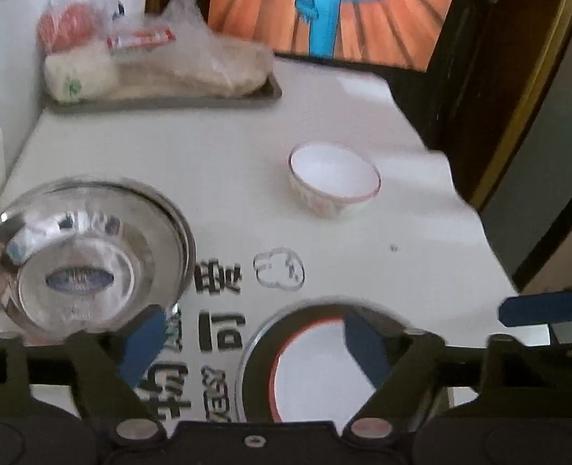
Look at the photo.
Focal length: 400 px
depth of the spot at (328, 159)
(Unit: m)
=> Approx. 0.391 m
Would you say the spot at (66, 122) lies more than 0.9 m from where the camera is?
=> No
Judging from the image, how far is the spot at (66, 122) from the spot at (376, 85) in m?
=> Approx. 0.474 m
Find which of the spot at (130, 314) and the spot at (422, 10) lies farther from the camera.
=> The spot at (422, 10)
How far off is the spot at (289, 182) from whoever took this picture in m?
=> Approx. 0.395 m
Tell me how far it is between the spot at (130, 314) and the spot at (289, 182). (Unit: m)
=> Approx. 0.211 m
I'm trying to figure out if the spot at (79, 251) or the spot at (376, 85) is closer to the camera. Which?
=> The spot at (79, 251)
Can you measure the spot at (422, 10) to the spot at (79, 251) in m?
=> Approx. 0.959 m
